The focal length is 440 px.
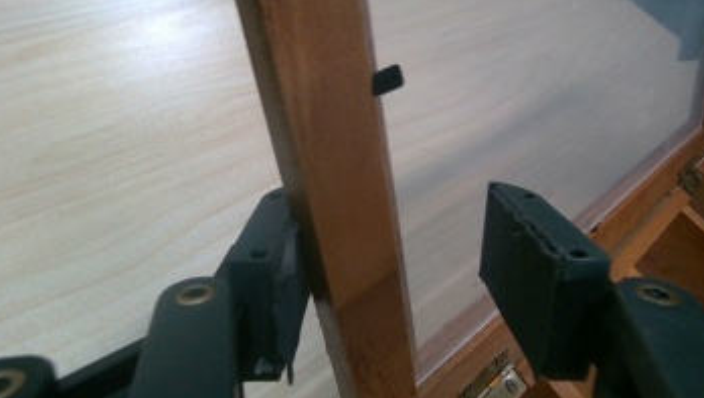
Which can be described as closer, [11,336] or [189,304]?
[189,304]

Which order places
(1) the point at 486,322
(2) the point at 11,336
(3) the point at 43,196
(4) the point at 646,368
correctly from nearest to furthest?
(4) the point at 646,368
(1) the point at 486,322
(2) the point at 11,336
(3) the point at 43,196

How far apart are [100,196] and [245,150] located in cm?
6.8

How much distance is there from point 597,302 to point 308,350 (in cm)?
12.9

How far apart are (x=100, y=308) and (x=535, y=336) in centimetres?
15.4

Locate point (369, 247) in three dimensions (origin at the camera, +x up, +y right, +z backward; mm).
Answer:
(-9, 3, -81)

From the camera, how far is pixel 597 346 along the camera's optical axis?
0.070 m

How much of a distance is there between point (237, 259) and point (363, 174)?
25 millimetres

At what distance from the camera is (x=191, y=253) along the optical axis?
0.184 meters

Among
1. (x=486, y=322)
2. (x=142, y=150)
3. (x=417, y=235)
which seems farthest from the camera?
(x=142, y=150)

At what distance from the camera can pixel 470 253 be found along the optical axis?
0.386 ft

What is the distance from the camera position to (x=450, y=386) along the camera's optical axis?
107 mm

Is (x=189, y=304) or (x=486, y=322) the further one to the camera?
(x=486, y=322)

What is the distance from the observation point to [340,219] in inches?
2.99

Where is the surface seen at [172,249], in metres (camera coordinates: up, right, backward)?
(-0.021, -0.074, -0.183)

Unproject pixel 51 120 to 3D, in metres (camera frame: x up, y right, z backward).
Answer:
(0.036, -0.137, -0.199)

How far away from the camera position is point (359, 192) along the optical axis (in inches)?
3.02

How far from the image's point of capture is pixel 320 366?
175 mm

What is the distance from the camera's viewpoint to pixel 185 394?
2.01 inches

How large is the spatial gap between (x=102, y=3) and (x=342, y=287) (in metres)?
0.250

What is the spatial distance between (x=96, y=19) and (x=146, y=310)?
0.169 m

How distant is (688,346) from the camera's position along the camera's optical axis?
0.176 ft

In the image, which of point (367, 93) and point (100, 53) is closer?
point (367, 93)
